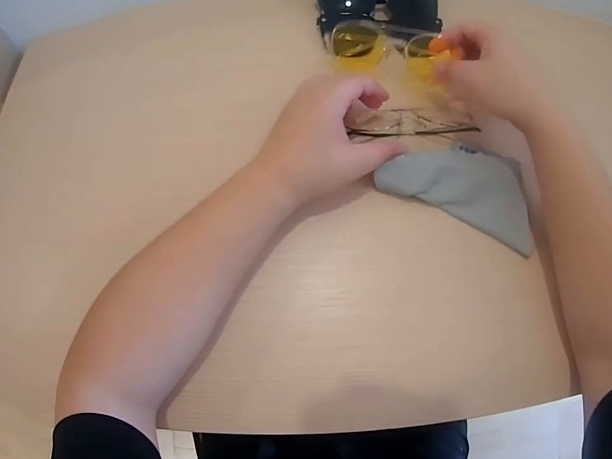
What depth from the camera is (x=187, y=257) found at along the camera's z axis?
281 mm

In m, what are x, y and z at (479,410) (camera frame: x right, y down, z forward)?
(0.147, 0.157, 0.291)

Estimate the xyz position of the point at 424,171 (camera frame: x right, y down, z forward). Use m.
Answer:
(0.102, -0.051, 0.330)

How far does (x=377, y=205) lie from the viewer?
342 millimetres

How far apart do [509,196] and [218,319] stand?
275 millimetres

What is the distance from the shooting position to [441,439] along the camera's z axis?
1.571 feet

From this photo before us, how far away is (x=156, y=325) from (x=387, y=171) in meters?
0.22

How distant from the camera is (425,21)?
386mm

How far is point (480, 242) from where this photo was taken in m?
0.33

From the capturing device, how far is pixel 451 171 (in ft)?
1.08

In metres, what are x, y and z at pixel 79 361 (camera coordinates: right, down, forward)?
(-0.164, 0.092, 0.237)

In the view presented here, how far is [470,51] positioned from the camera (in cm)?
33.0

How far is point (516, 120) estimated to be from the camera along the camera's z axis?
278 mm

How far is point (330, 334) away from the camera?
0.31 m
